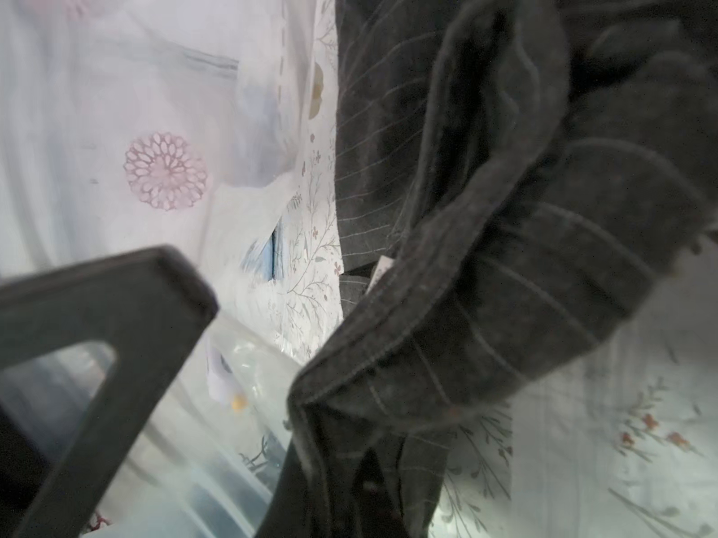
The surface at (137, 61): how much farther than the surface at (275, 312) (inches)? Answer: about 4.8 inches
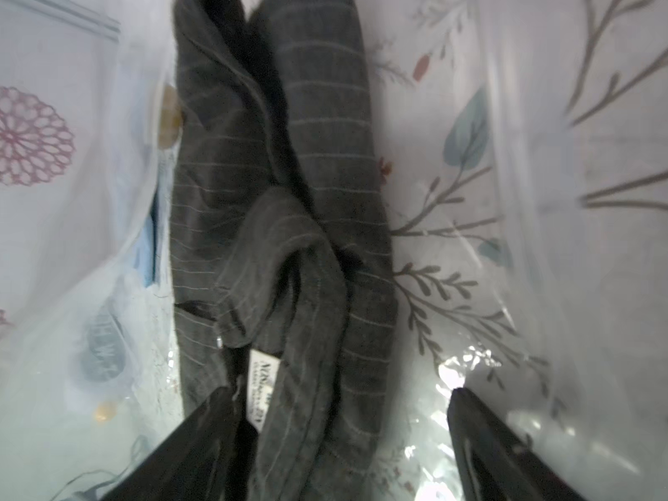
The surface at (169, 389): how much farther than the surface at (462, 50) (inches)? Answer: about 11.9 inches
